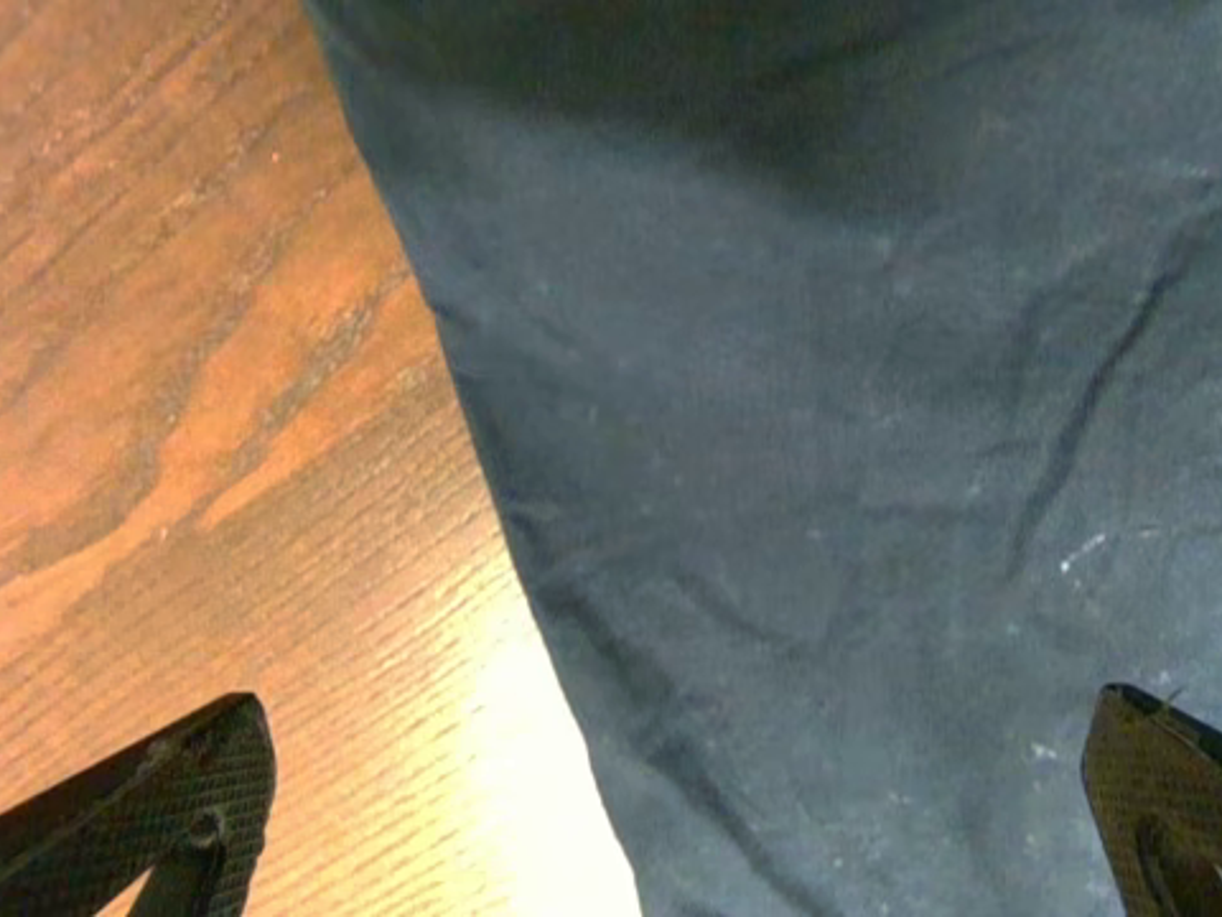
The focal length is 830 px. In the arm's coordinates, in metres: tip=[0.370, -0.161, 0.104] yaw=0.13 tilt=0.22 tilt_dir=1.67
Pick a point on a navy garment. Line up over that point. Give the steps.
Navy garment: at (966, 301)
Where the gripper would land: (672, 502)
Offset right in the image: about 0.061 m
Offset up in the image: about 0.050 m
Image right, in the arm's axes = (cos(yaw), sin(yaw)) = (cos(0.13), sin(0.13)) = (0.992, 0.130)
Image up, in the arm's axes = (-sin(yaw), cos(yaw)) = (-0.130, 0.992)
Move = offset right * image right + offset up * image up = 0.061 * (0.992, 0.130) + 0.050 * (-0.130, 0.992) = (0.054, 0.058) m
New position = tip + move = (0.370, -0.161) + (0.054, 0.058) = (0.424, -0.103) m
Length of the move = sqrt(0.054^2 + 0.058^2) = 0.079 m
Lined up to begin with (within 0.02 m)? 0.079 >= 0.02, so no
